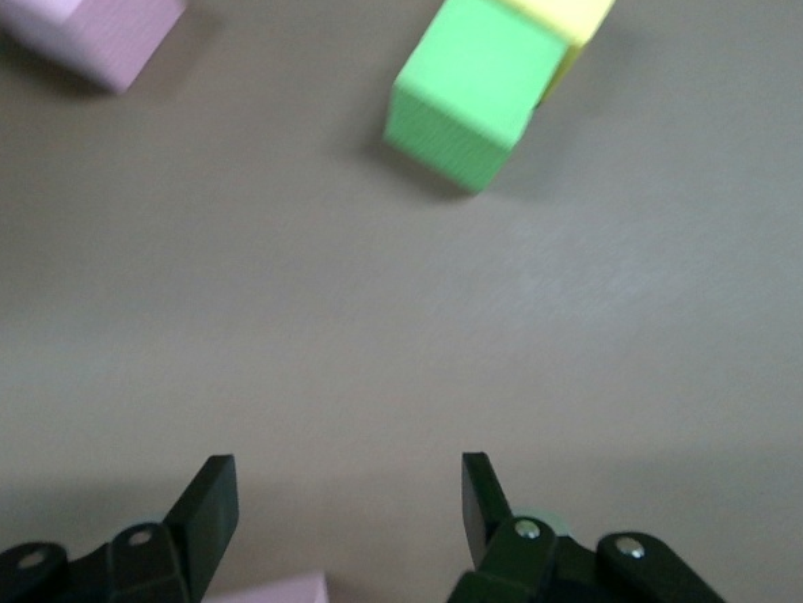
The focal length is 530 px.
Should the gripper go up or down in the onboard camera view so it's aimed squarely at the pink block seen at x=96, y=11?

Up.

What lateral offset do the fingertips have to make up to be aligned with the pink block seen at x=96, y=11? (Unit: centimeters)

Left by 12.0 cm.

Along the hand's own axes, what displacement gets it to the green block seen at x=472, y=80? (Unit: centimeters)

Right by 5.1 cm; up by 13.9 cm; forward by 8.5 cm.

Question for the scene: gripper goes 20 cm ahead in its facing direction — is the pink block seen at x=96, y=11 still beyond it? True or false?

False.

